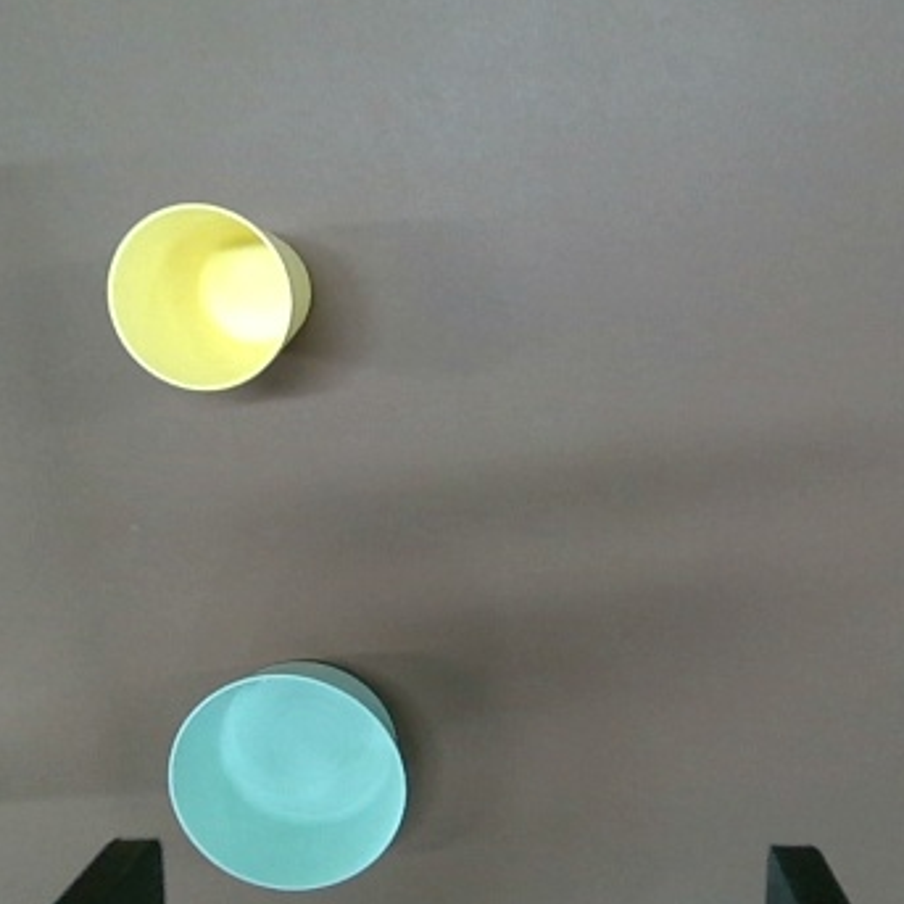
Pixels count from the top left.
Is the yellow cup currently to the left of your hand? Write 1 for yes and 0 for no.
1

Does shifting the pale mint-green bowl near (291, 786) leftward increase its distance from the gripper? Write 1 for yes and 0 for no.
1

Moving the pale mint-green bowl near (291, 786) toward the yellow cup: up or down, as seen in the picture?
up

